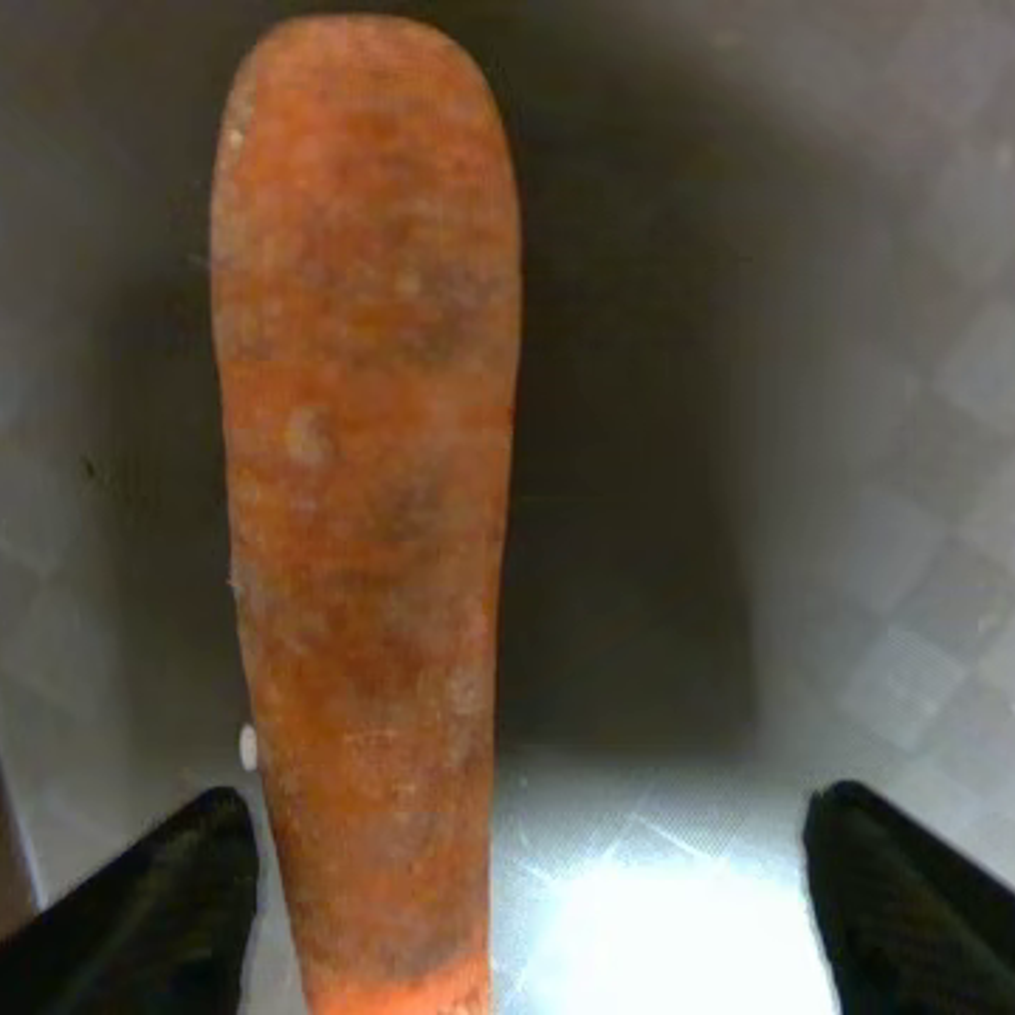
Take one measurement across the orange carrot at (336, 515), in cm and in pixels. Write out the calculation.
True size ≈ 2.5 cm
Edge pixels: (232, 515), (503, 515)
Size in pixels = 503 - 232 = 271 px
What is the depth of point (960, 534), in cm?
11.0
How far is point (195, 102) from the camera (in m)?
0.102
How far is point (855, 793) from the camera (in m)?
0.089
